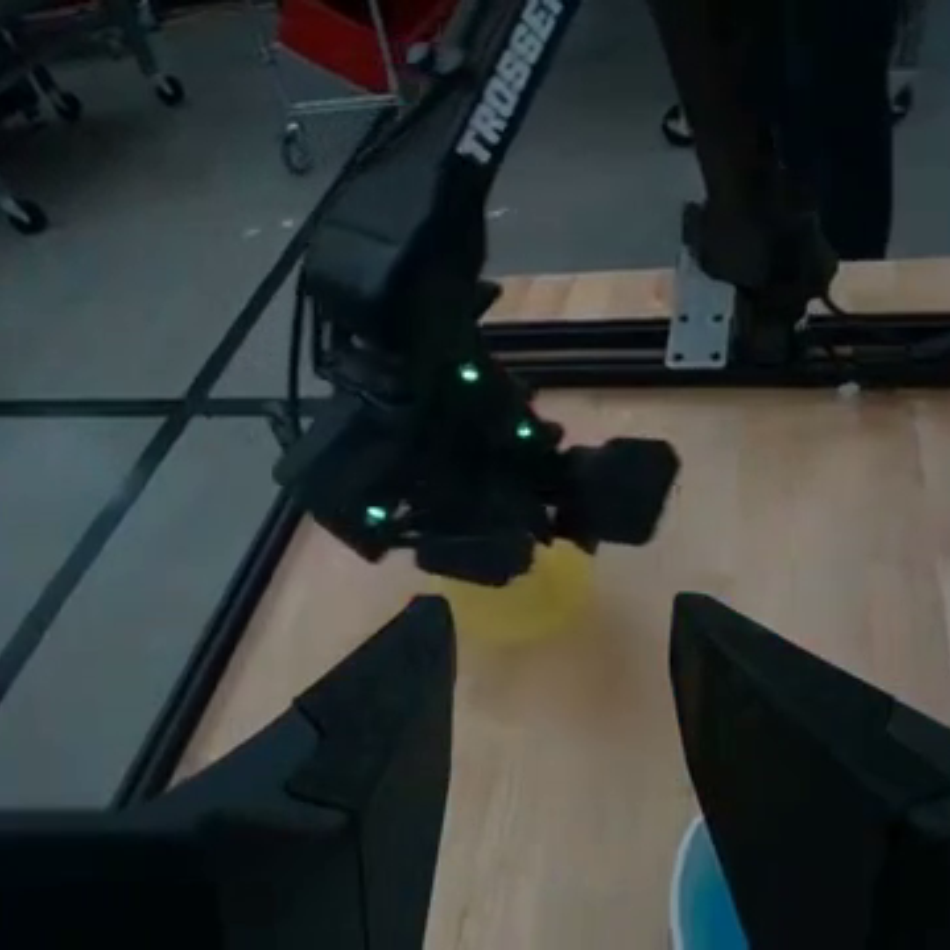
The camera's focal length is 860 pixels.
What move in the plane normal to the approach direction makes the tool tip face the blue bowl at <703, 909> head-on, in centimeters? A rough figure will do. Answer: Right 8 cm / down 23 cm.
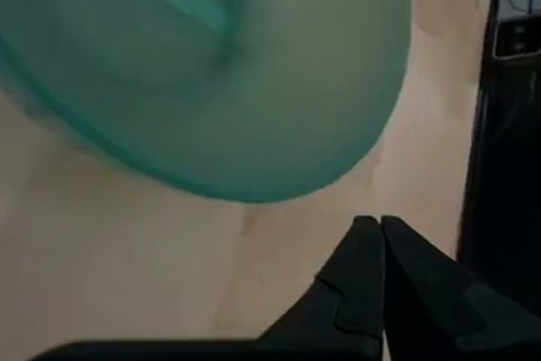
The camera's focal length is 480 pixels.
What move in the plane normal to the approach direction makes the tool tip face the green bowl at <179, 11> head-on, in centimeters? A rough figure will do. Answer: Left 8 cm / up 4 cm.
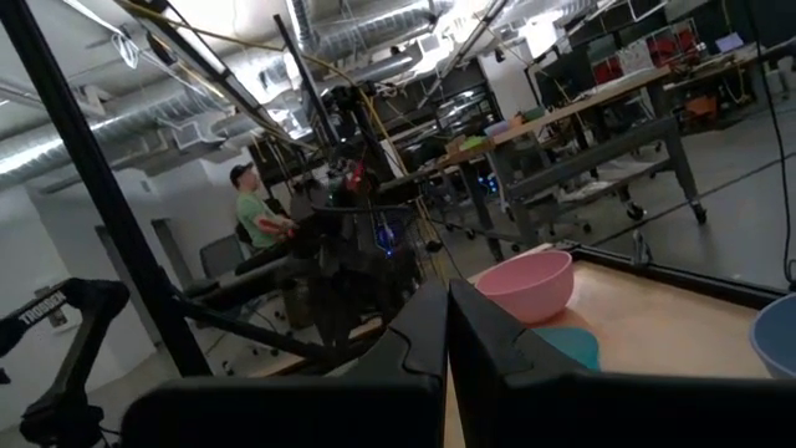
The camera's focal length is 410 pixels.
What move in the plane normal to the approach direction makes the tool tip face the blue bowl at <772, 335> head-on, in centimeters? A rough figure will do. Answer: Right 26 cm / down 12 cm.
